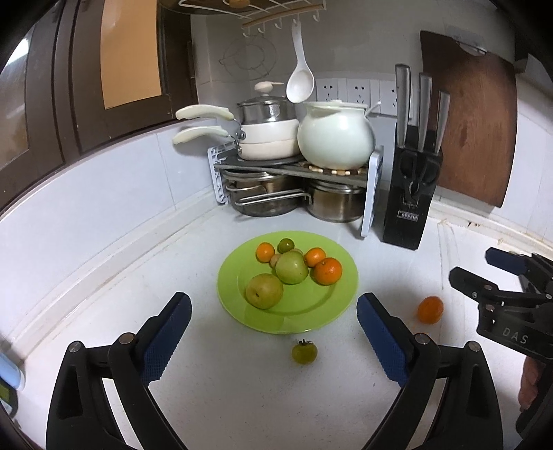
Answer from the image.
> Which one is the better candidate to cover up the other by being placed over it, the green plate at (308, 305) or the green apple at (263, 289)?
The green plate
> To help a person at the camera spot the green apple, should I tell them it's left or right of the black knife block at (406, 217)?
Left
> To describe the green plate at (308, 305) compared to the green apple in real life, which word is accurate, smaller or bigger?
Bigger
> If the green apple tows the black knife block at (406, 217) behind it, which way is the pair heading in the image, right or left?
Left
